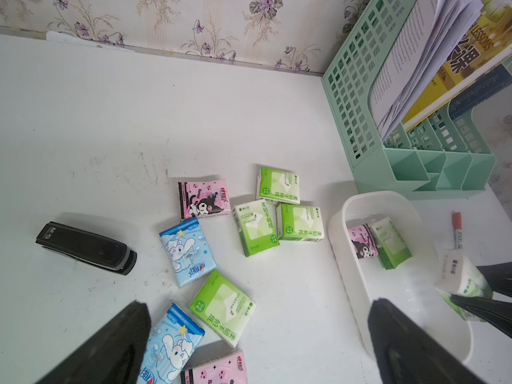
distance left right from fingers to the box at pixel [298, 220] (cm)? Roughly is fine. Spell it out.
six centimetres right
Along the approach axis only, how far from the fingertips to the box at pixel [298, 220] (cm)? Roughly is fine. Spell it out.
twenty-five centimetres
